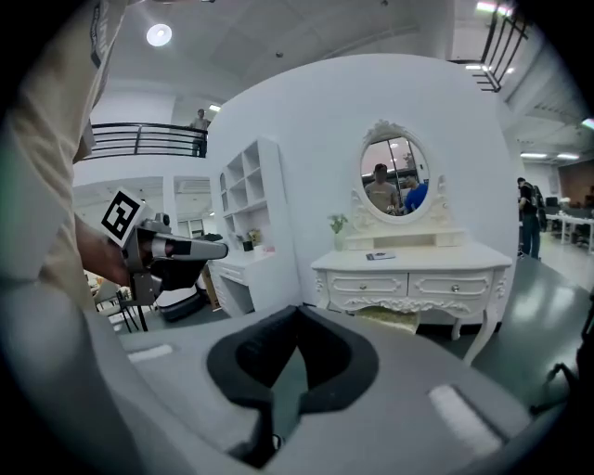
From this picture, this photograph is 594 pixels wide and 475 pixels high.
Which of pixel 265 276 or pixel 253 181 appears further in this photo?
pixel 253 181

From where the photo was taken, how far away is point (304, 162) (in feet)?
4.060

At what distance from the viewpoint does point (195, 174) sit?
2605 millimetres

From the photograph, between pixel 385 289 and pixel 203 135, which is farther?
pixel 203 135

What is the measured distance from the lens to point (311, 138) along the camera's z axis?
114.0 cm

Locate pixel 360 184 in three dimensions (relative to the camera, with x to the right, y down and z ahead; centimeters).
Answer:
(46.4, -37.4, 94.1)

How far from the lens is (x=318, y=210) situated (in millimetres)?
1235

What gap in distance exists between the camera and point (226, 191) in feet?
5.657

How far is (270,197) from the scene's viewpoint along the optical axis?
1305mm

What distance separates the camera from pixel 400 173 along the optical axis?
2.609 feet

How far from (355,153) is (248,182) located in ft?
3.613

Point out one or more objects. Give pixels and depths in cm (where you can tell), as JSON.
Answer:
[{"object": "small white stool", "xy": [390, 320]}, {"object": "vase", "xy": [339, 231], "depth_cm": 98.5}, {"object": "drawer", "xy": [371, 287], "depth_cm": 61.7}, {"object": "white dressing table", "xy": [413, 270], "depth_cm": 49.4}, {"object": "curved white wall", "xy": [306, 140], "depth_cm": 117.4}, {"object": "oval mirror", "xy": [394, 175]}]

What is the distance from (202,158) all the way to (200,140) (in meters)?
0.629

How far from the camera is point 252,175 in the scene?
1.401 metres

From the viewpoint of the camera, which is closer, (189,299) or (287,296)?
(287,296)

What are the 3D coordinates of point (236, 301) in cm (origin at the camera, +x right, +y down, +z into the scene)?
(-75.1, 82.7, 158.0)

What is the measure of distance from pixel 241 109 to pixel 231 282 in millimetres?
2568

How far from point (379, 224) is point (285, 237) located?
2.854 feet
